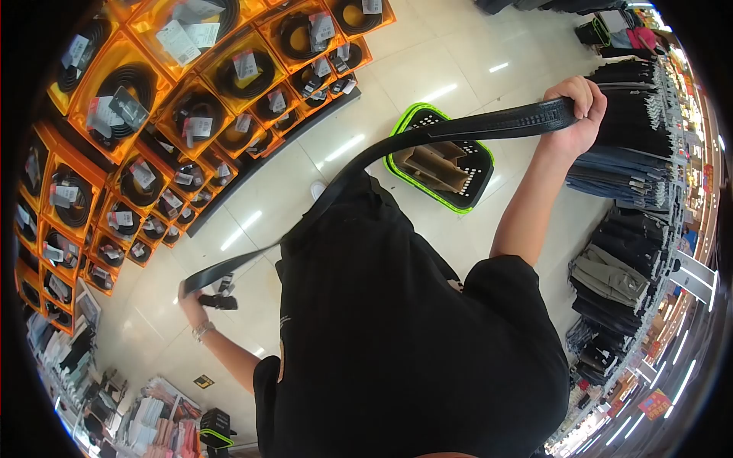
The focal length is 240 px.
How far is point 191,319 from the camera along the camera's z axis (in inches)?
15.56

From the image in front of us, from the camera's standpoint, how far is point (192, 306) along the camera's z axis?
40.4 cm

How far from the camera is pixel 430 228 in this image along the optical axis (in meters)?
1.73

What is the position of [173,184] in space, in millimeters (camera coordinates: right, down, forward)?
(-722, -192, 592)

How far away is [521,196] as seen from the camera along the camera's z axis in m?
0.27

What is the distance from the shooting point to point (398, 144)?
383 millimetres

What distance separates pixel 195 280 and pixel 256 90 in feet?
1.46

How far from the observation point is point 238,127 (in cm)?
61.7

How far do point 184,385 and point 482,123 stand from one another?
3.45 m

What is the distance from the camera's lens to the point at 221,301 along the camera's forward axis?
1.781 feet

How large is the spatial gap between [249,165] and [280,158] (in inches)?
7.60

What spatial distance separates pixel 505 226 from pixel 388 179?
119.2 cm

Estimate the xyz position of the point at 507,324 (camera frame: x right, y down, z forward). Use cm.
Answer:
(13.9, 9.1, 20.9)

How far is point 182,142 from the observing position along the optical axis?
380mm

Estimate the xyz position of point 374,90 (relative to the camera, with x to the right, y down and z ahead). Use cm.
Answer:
(-0.5, -89.6, 122.4)

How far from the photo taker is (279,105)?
2.129 feet
